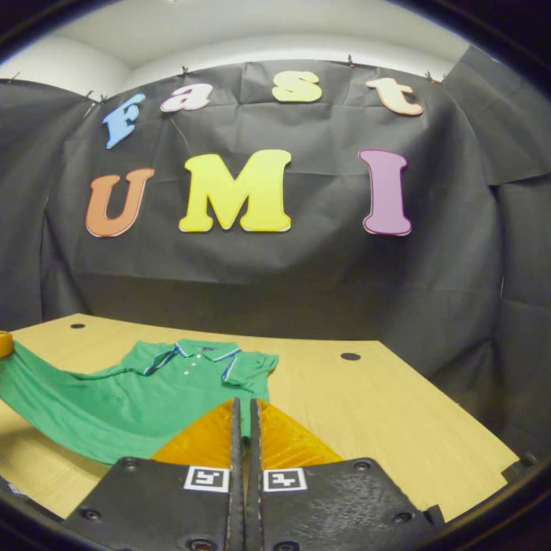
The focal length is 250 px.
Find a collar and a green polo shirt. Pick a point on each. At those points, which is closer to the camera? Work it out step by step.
Collar: pixel (218, 351), depth ≈ 60.9 cm
Green polo shirt: pixel (112, 412), depth ≈ 31.0 cm
Compare the depths: 31.0 < 60.9
Answer: green polo shirt
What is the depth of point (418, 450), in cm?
22.7
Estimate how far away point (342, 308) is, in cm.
71.7
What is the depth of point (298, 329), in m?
0.76
